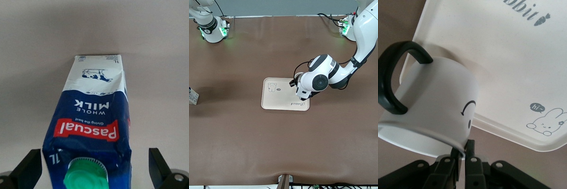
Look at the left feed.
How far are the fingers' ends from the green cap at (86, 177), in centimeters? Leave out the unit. 3.6
